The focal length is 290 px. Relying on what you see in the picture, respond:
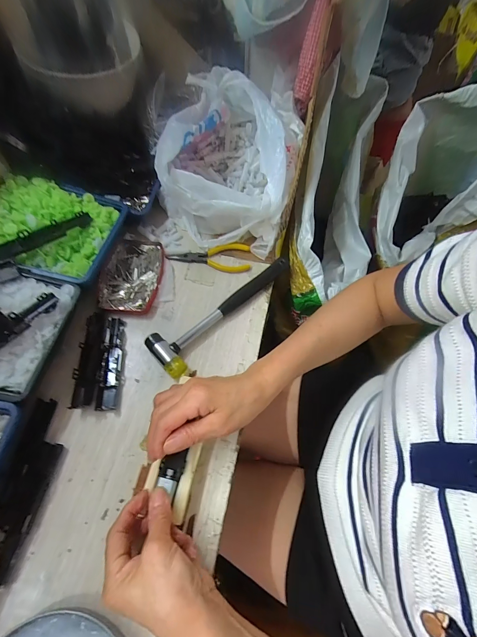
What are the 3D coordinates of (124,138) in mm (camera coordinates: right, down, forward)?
(-183, -288, 462)

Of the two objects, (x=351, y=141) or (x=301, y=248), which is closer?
(x=301, y=248)

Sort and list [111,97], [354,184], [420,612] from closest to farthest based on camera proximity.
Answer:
[420,612] → [111,97] → [354,184]

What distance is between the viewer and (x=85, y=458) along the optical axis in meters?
0.314

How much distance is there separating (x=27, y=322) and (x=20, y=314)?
0.012 metres

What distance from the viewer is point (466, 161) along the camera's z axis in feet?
2.250

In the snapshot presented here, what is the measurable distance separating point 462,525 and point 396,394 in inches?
4.01

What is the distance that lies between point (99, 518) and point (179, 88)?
0.628 m

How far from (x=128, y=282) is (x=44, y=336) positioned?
131mm

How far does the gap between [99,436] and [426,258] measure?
0.396 meters

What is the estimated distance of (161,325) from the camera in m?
0.391

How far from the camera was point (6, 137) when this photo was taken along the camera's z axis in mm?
358

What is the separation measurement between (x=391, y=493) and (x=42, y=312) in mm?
381

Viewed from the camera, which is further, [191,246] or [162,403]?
[191,246]

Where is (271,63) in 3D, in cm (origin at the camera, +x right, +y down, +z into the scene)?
(5.6, -43.7, 49.5)

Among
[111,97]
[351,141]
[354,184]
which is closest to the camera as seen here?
[111,97]

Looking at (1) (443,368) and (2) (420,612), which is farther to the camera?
(1) (443,368)

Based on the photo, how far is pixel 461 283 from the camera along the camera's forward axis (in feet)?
0.784

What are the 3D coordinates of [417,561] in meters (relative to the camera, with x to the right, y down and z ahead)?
(0.116, 0.157, 0.187)

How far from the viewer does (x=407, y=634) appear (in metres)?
0.180

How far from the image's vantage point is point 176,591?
206 mm

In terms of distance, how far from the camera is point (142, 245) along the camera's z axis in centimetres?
44.5

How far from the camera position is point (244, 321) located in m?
0.395
